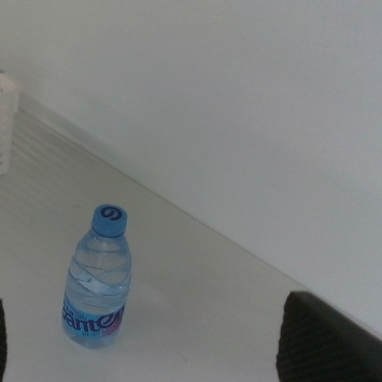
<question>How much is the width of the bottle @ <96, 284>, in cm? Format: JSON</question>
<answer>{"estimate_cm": 6.2}</answer>
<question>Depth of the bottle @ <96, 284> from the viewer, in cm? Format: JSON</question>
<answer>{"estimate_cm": 45.1}</answer>
